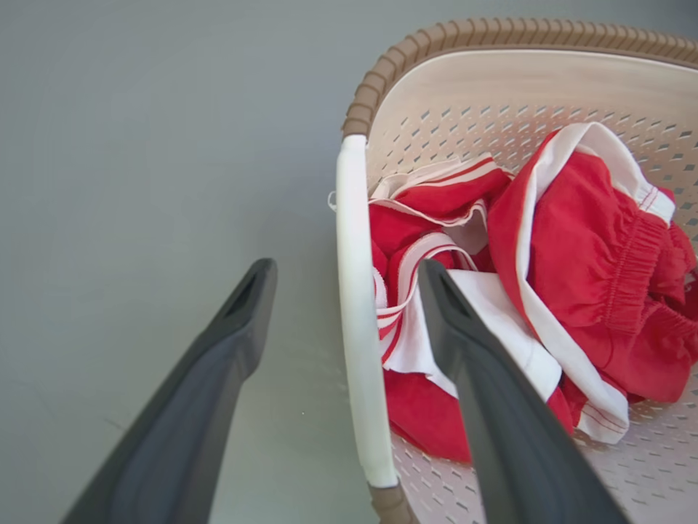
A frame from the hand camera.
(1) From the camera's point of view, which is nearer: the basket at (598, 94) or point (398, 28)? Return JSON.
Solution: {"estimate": "basket at (598, 94)"}
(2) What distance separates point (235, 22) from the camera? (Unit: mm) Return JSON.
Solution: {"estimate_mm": 275}
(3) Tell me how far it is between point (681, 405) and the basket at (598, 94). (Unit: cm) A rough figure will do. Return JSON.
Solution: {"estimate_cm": 20}
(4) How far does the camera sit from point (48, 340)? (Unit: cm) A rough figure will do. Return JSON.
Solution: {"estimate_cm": 21}
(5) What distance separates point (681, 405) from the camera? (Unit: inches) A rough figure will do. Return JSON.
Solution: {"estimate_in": 9}
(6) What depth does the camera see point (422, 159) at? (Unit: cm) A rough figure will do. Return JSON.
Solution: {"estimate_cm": 22}
